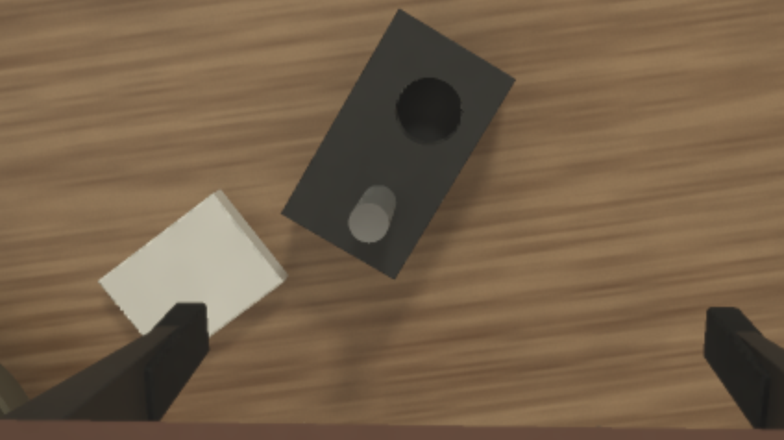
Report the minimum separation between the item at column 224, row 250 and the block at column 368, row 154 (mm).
19
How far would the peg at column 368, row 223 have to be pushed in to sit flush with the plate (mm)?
35
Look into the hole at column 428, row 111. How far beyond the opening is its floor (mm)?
15
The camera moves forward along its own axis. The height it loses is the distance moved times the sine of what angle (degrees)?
79
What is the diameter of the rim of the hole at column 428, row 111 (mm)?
21
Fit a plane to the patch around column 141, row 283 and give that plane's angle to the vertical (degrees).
90
